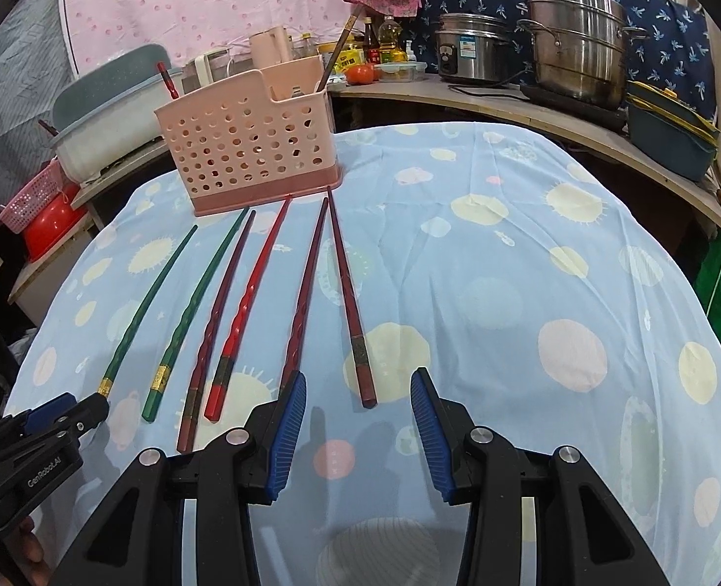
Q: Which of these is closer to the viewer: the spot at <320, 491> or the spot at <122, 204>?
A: I'd say the spot at <320, 491>.
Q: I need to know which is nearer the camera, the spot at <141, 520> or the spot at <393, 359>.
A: The spot at <141, 520>.
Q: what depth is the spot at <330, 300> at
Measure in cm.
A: The depth is 19.5 centimetres.
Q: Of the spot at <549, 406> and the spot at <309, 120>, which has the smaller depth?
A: That's the spot at <549, 406>.
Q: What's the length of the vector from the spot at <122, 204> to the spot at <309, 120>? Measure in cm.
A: Looks like 63.2 centimetres.
